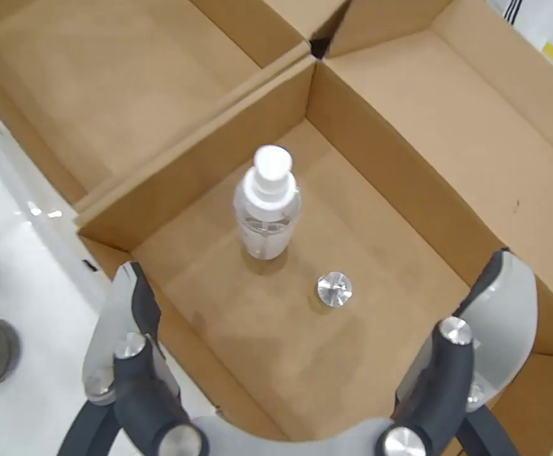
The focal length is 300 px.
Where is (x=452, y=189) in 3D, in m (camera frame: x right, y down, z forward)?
(0.128, -0.029, 0.209)

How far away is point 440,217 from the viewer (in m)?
0.234

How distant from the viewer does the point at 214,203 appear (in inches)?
10.54

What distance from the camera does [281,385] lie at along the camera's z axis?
228 mm

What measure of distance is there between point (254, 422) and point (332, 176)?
0.680 feet

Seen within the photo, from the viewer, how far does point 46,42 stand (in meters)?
0.305

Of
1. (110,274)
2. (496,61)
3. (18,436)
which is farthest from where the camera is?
(496,61)

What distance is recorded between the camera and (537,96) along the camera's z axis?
29.4 centimetres

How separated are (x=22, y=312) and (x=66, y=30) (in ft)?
0.889

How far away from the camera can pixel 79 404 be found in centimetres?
22.7

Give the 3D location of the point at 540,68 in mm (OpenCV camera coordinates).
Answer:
(284, -175, 289)

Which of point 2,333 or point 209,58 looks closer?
point 2,333

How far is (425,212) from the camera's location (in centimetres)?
24.4

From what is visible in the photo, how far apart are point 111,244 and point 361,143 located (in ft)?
0.693

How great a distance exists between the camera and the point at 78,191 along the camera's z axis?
23.8 cm

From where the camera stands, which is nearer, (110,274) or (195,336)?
(110,274)

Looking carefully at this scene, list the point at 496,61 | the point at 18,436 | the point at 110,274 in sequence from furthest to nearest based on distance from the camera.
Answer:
the point at 496,61 > the point at 18,436 > the point at 110,274

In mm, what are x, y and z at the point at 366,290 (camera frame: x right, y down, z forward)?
(76, 54, 251)

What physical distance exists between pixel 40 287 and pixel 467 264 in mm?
353

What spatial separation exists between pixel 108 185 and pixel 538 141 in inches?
15.82

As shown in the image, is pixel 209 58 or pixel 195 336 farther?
pixel 209 58

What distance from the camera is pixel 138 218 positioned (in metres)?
0.230

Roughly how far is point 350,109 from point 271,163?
0.481 ft
